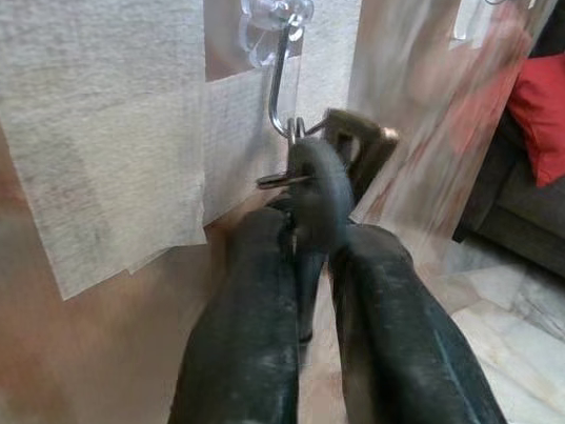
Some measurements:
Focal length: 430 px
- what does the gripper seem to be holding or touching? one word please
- keys
- For the spot at (276, 75) and the surface at (94, 216), which is farther from the camera?
- the spot at (276, 75)
- I want to know how far the spot at (276, 75) is from the surface at (337, 128).
- 0.019 m
- Tell me which of the surface at (337, 128) and the surface at (25, 228) is more distant from the lens.
- the surface at (337, 128)
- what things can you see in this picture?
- there's a wall hook with keys or metal bits on it, strips of pale tape, a shiny brown surface, dark gripper fingers, a red cushion on a dark sofa and a pale marble-look floor.
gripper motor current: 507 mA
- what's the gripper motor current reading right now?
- the gripper motor current is 507 mA.
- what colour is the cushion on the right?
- red
